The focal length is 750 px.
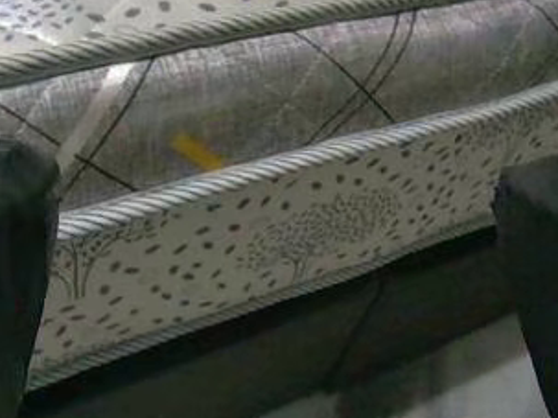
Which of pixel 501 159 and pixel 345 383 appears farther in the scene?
pixel 345 383

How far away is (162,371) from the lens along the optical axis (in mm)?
476

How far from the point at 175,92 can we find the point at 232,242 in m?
0.103

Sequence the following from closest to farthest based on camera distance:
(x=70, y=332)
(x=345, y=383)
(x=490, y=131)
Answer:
(x=70, y=332) < (x=490, y=131) < (x=345, y=383)

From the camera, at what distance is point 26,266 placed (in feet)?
0.275

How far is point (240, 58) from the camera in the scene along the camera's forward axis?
33.6 centimetres

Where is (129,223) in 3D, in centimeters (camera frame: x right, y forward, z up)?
(-6.8, 34.1, -0.7)

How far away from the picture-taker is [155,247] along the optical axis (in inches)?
14.40

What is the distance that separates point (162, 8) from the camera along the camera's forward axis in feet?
1.106

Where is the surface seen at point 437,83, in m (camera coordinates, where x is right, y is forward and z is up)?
(0.085, 0.406, 0.068)

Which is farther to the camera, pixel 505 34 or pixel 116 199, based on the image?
pixel 505 34

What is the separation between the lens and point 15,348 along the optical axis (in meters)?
0.084

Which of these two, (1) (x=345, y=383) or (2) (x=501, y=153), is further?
(1) (x=345, y=383)

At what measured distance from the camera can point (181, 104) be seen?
32.5 centimetres

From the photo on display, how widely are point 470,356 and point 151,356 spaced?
16.79 inches

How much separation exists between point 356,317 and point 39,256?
50.3cm

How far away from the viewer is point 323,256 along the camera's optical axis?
1.534ft

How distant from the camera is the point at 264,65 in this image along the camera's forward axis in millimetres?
342

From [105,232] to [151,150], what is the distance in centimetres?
4.5

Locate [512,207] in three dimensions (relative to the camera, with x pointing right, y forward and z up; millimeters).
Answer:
(30, 99, 0)

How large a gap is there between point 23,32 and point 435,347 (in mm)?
568

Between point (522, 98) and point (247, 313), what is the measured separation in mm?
216

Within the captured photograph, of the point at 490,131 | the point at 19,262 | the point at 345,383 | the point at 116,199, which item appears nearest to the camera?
the point at 19,262
